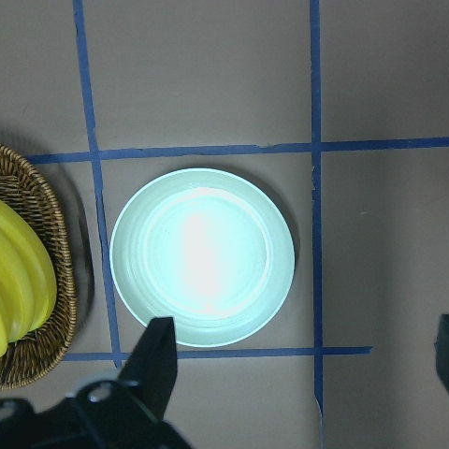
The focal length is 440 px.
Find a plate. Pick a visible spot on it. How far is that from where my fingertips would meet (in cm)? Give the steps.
Where the fingertips would meet: pixel (305, 329), depth ≈ 15.9 cm
Plate: pixel (201, 256), depth ≈ 48.4 cm
Forward = object depth - fingertip depth = 48.4 - 15.9 = 32.5 cm
Right of the fingertips ≈ -9.2 cm
Down from the fingertips ≈ -0.1 cm
Total distance = sqrt(forward^2 + right^2 + down^2) = sqrt(32.5^2 + (-9.2)^2 + (-0.1)^2) = 33.8 cm
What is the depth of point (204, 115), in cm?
46.0
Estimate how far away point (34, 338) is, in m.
0.498
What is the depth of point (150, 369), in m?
0.116
